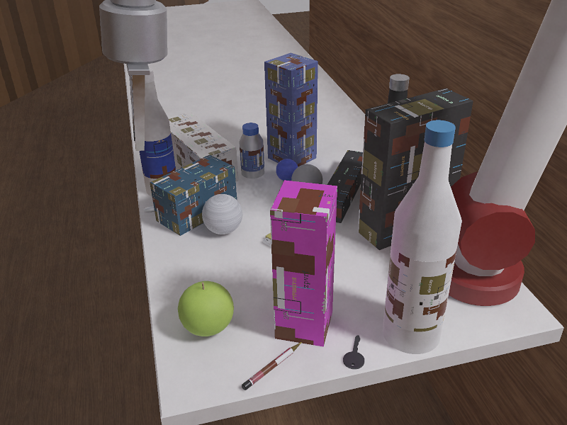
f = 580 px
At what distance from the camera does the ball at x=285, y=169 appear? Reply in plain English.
The depth of the ball at x=285, y=169 is 1085 millimetres.
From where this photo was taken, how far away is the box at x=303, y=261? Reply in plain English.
The camera sees the box at x=303, y=261 at a depth of 688 millimetres.
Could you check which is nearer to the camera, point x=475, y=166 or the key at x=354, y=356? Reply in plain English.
Between point x=475, y=166 and the key at x=354, y=356, the lens is nearest to the key at x=354, y=356.
